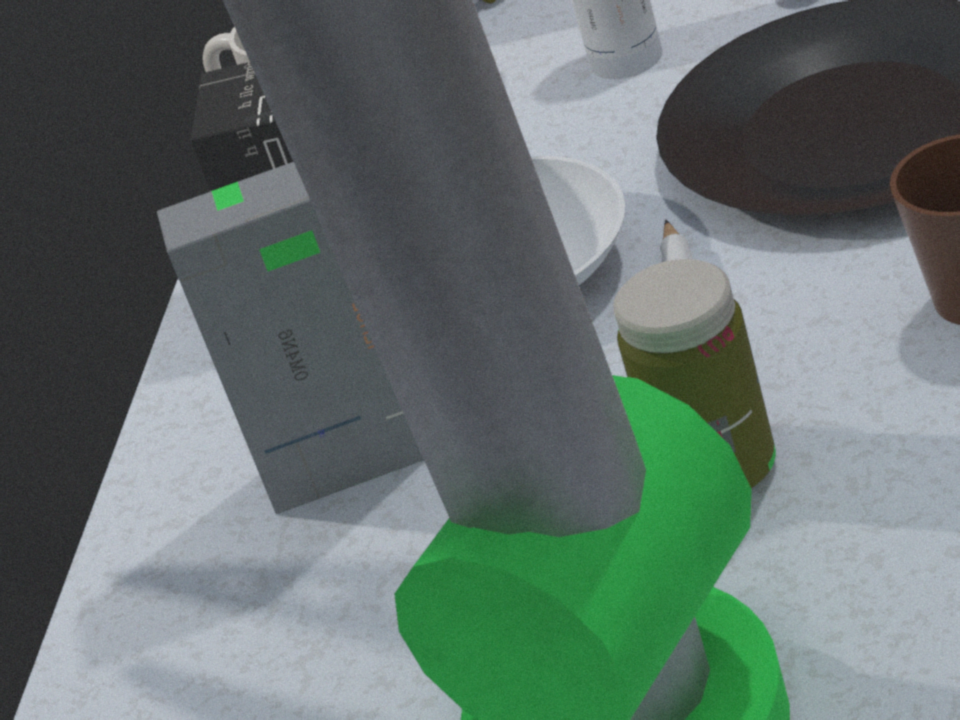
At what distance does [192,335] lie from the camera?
1.397 m

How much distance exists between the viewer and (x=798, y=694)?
1.054m

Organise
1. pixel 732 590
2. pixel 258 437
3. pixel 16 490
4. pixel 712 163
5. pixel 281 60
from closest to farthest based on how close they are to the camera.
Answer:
1. pixel 281 60
2. pixel 732 590
3. pixel 258 437
4. pixel 712 163
5. pixel 16 490

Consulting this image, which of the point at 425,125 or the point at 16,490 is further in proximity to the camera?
the point at 16,490

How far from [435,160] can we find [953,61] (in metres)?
0.637

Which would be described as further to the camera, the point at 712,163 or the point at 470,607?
the point at 712,163

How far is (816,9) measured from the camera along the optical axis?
57.63 inches

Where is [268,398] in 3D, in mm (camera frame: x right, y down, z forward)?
(-105, 19, 1206)

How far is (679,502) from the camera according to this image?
966mm

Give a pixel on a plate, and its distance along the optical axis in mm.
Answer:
[816,106], 1409 mm

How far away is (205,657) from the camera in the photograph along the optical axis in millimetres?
1174

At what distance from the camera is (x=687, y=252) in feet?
4.303

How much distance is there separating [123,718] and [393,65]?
1.478 feet

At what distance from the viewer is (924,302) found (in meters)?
1.246

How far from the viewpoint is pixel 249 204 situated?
1161mm

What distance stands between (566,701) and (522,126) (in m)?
0.594

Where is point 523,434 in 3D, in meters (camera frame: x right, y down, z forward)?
(0.016, 0.028, 0.909)

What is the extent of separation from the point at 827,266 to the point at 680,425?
335 millimetres
